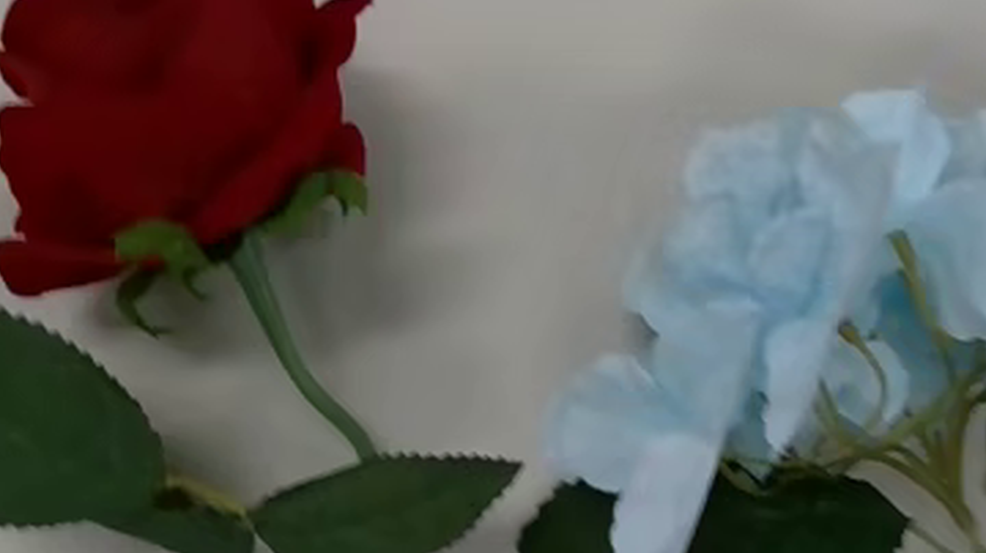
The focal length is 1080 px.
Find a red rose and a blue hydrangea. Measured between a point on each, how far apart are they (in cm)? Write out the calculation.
Red rose: at (209, 97), depth ≈ 21.2 cm
Blue hydrangea: at (784, 286), depth ≈ 22.3 cm
Offset in the image plane ≈ 12.1 cm
Depth offset = 22.3 - 21.2 = 1.1 cm
Distance = sqrt(offset in the image plane^2 + depth offset^2) = sqrt(12.1^2 + 1.1^2) = 12.1 cm
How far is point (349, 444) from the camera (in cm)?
27.0
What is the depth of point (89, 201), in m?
0.217
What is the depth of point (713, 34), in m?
0.318
